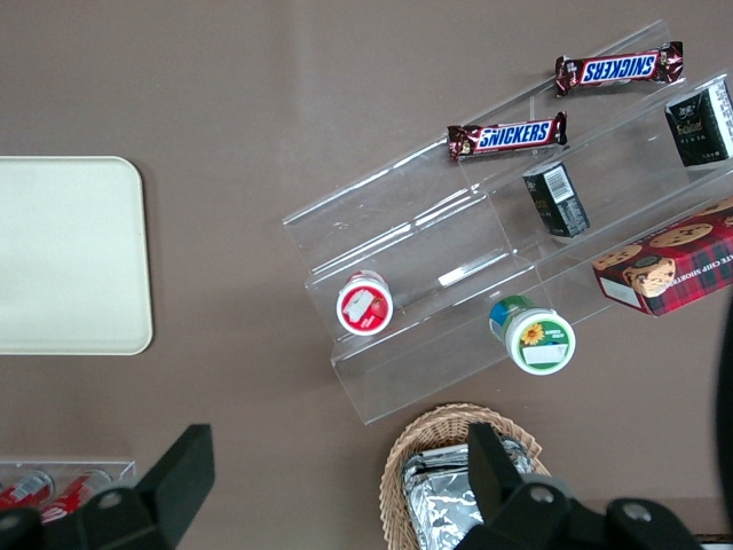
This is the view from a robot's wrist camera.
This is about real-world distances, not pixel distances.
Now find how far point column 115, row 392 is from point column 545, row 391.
0.576 metres
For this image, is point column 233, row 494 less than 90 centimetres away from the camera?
Yes
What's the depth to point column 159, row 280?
0.588 metres
